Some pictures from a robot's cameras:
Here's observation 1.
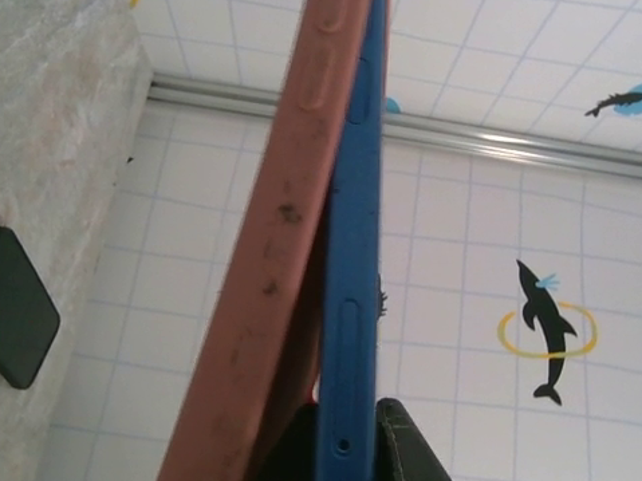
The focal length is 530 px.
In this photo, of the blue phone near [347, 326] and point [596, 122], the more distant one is point [596, 122].
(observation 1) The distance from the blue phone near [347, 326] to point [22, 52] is 0.420 metres.
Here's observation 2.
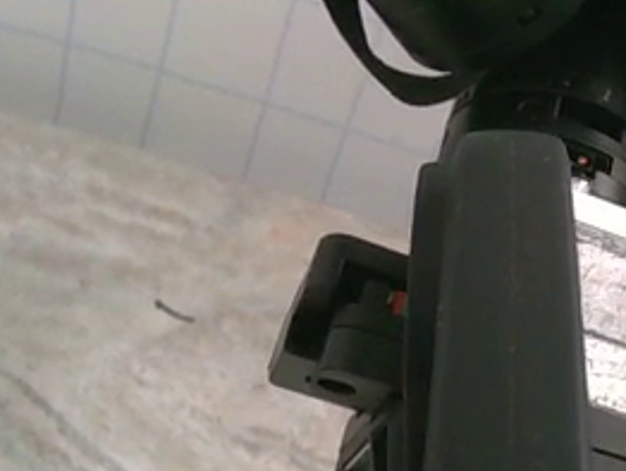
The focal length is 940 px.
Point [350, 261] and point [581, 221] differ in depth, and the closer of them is point [581, 221].
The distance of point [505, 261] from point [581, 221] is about 0.054 metres.
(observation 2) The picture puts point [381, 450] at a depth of 0.184 metres.
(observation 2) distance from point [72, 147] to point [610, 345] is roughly 0.578 metres
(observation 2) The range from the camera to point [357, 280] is 0.186 metres.
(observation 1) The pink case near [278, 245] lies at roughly 0.073 metres from the camera.
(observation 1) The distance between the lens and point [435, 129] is 0.728 metres.
